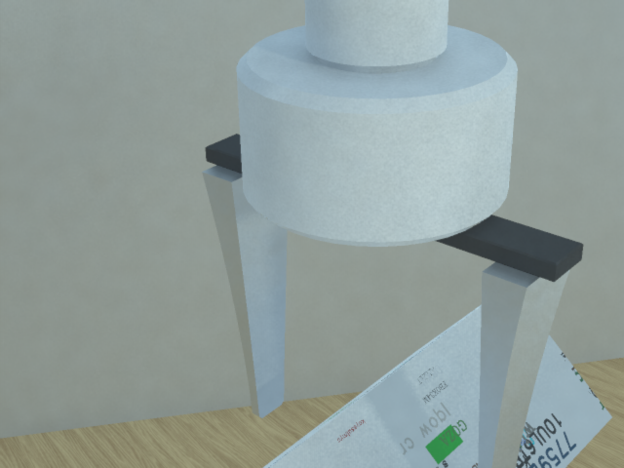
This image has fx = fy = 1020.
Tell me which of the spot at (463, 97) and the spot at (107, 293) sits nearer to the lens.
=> spot at (463, 97)
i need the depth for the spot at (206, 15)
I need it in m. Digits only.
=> 2.71
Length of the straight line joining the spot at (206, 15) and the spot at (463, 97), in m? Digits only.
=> 2.52
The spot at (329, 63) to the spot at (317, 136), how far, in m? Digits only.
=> 0.03
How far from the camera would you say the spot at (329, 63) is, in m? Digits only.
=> 0.29
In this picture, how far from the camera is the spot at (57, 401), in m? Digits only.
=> 2.78
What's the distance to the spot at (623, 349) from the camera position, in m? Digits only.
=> 3.49
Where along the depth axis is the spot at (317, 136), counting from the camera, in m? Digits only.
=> 0.27
